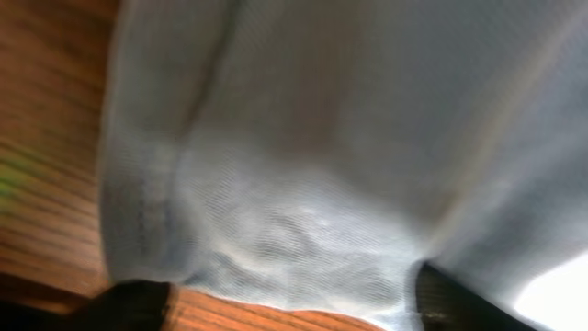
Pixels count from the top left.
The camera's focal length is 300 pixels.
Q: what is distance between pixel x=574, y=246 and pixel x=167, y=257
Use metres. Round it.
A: 0.12 metres.
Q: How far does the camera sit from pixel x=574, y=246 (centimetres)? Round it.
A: 8 centimetres.
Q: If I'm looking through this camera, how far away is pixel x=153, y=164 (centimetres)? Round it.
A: 7 centimetres.
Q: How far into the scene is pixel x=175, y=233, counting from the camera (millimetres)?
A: 81 millimetres.
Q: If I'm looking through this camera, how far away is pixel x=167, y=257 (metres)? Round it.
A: 0.09 metres.
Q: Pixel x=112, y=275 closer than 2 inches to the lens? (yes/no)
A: No.
